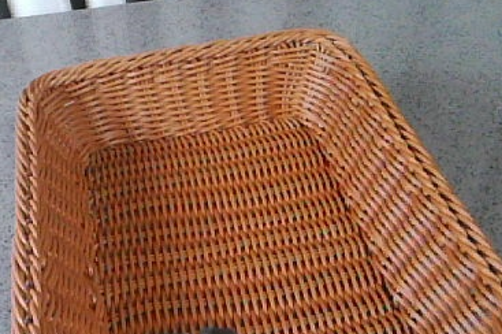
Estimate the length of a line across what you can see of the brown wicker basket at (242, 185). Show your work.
Actual size ≈ 24.3 cm
Edge pixels: (13, 275), (497, 258)
Size in the image = √((497 − 13)² + (275 − 258)²) = 484 px
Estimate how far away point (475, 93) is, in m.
0.54
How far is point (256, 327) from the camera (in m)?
0.38
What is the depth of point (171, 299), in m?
0.39
